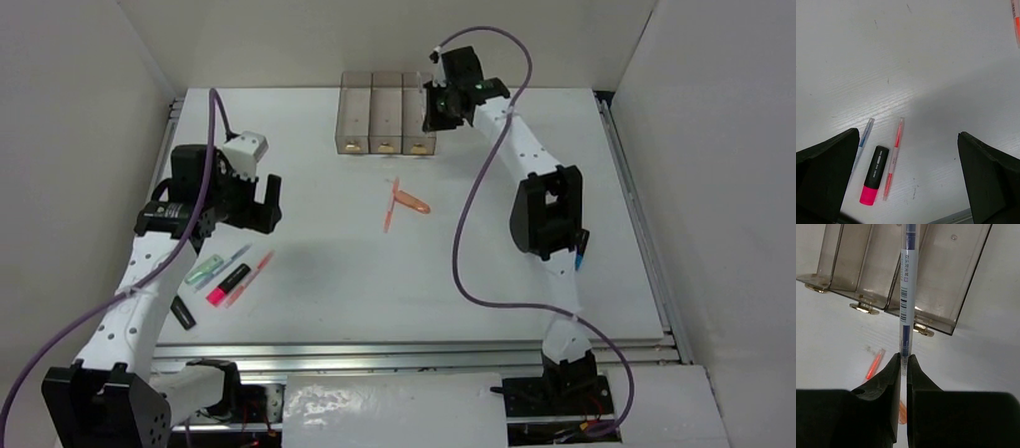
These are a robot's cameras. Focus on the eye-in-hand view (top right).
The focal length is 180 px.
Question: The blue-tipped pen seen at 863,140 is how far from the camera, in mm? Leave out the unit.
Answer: 328

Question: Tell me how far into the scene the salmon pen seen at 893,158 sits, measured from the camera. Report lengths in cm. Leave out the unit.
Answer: 32.8

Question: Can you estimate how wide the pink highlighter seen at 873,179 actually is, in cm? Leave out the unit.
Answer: 2.5

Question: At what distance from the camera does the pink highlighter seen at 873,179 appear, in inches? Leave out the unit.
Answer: 12.6

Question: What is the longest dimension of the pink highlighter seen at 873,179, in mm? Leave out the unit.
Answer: 106

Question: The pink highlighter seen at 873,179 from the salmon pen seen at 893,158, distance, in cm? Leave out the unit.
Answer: 4.9

